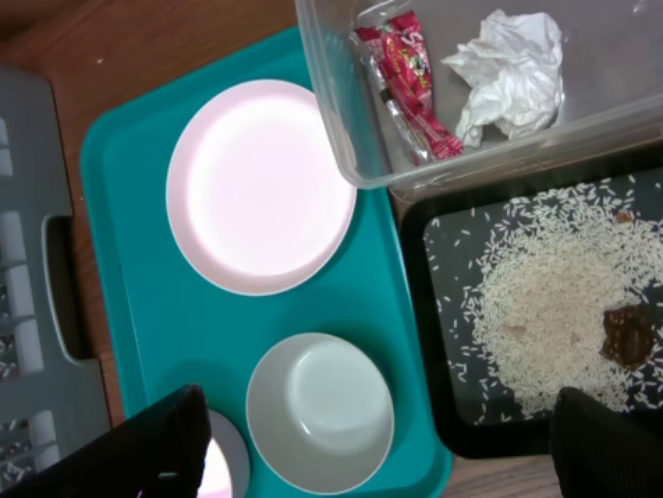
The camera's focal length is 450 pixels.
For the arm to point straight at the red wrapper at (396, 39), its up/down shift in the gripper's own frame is 7.0 cm up.
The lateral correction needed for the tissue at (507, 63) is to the right.
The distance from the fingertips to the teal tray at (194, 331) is 37.9 cm.
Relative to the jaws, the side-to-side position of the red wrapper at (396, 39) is 1.2 cm to the right.
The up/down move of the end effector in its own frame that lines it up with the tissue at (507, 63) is 5.6 cm up.
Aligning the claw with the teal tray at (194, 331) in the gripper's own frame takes 17.6 cm to the left and 18.1 cm down.
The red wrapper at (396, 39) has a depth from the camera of 35.6 cm.
